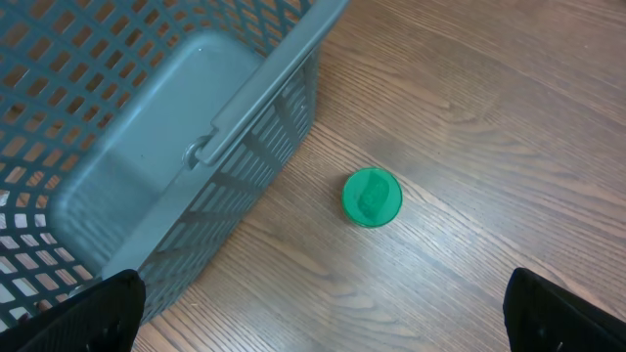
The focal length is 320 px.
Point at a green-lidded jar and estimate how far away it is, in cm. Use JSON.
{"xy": [372, 198], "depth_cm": 34.8}
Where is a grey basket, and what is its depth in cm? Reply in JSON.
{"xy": [148, 147], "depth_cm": 43.3}
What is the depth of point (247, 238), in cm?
43.5
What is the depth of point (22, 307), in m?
0.298
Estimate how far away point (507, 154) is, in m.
0.422
